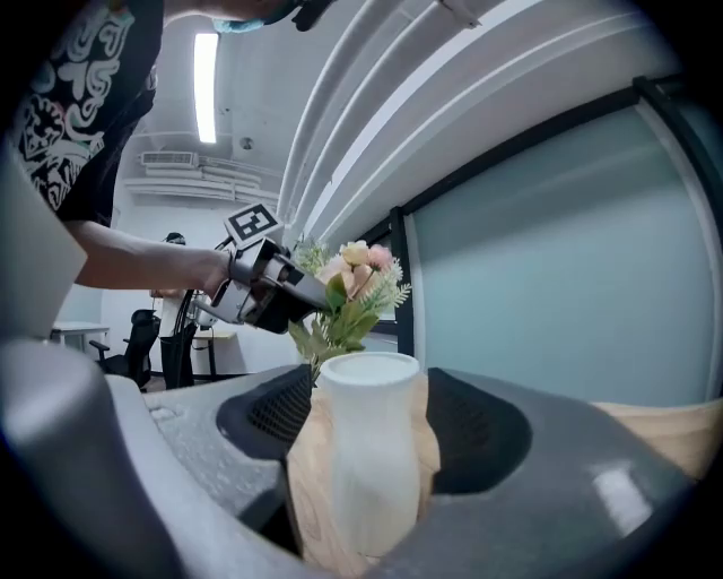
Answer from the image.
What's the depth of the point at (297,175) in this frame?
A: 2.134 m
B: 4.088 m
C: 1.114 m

C: 1.114 m

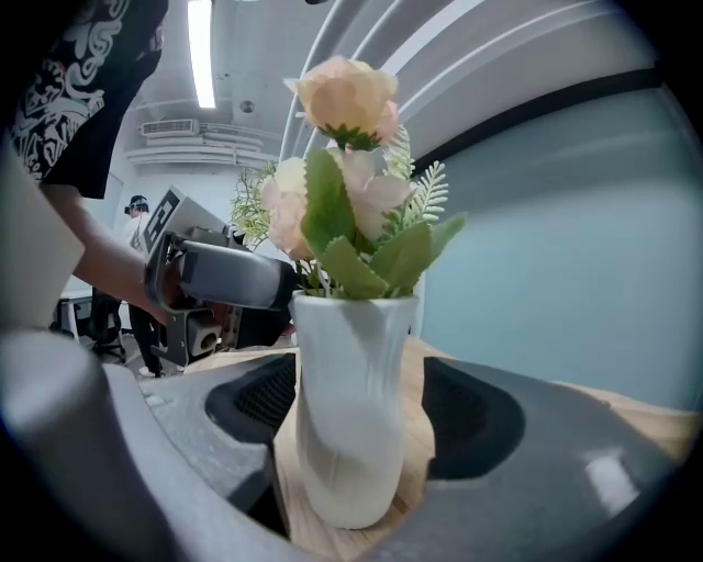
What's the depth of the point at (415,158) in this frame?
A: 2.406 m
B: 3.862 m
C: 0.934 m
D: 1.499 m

C: 0.934 m

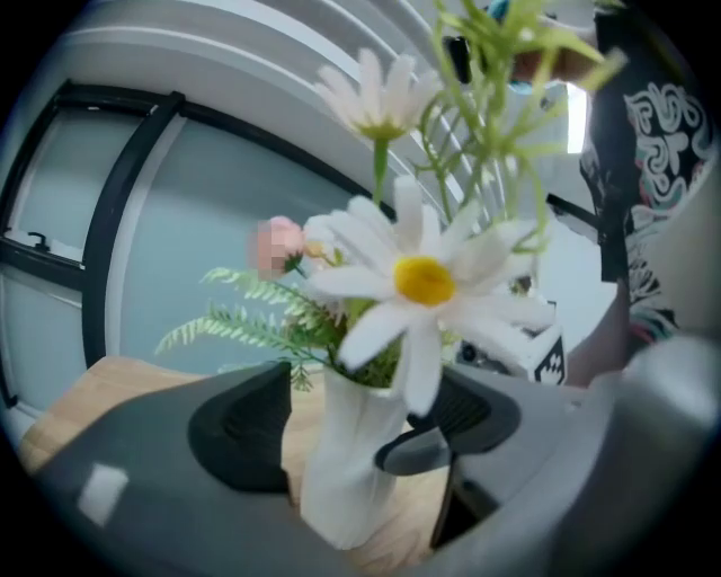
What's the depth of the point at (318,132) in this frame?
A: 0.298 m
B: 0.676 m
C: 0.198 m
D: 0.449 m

B: 0.676 m

